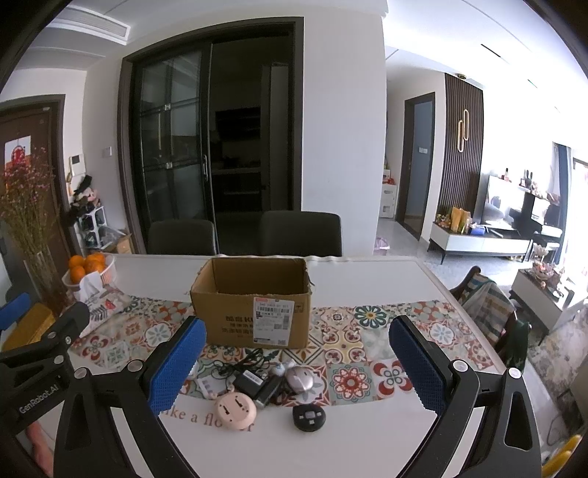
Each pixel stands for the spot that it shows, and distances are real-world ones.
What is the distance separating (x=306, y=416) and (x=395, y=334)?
12.22 inches

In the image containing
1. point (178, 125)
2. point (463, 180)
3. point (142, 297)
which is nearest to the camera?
point (142, 297)

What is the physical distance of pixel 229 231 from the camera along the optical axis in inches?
122.12

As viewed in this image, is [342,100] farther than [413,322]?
Yes

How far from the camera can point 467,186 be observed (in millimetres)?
2252

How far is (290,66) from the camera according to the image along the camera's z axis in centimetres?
127.0

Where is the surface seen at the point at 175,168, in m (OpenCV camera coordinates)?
(-1.012, -0.700, 1.595)

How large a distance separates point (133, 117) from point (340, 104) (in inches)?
68.19

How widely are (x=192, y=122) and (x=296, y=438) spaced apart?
6.366ft

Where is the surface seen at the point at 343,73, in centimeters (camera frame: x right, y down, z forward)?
(32.5, -125.8, 119.3)

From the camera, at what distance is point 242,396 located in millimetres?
326

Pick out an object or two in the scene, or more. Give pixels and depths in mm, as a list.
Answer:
- silver mouse (300, 379): 372 mm
- pink round gadget (235, 406): 307 mm
- open cardboard box (254, 305): 404 mm

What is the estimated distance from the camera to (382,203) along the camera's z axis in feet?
11.96

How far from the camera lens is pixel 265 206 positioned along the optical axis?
1.90m

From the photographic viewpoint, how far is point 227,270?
53.6 centimetres

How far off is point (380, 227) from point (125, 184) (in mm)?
3399

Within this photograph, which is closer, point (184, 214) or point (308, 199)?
point (308, 199)

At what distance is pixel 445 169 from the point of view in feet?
7.18
